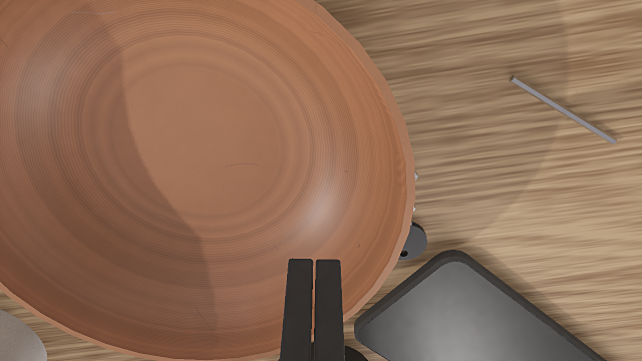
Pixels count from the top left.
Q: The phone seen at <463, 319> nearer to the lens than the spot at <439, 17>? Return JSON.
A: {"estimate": false}
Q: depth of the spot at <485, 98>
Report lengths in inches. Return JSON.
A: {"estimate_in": 8.3}
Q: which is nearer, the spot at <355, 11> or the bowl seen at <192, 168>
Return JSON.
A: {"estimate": "spot at <355, 11>"}
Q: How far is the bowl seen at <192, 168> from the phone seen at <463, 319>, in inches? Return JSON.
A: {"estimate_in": 6.2}
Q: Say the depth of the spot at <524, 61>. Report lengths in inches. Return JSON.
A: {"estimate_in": 7.9}
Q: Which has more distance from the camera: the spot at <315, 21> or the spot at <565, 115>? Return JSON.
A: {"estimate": "spot at <565, 115>"}
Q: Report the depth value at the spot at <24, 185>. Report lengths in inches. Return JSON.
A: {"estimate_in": 8.3}
